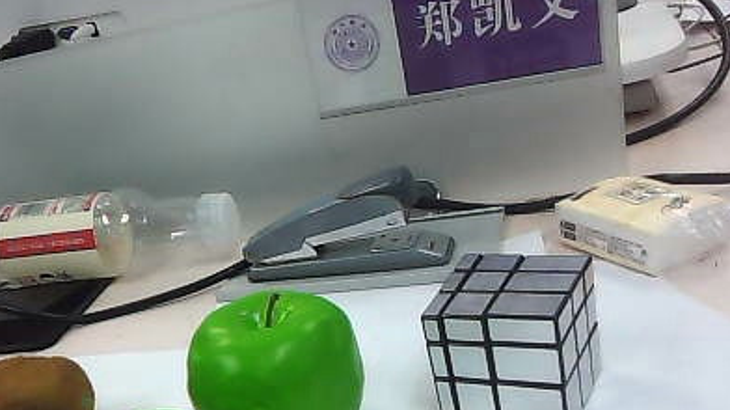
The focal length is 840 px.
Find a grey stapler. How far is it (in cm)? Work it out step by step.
Location: (378, 224)
Edges: (259, 231), (500, 210)
Span in pixels = √((500 − 259)² + (231 − 210)²) = 242 px
Physical span ≈ 16.0 cm
Depth = focal length × physical span ÷ span in pixels = 840 × 16.0 ÷ 242 = 55.5 cm
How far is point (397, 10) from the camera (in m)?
0.529
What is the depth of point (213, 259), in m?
0.625
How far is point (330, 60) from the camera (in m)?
0.558
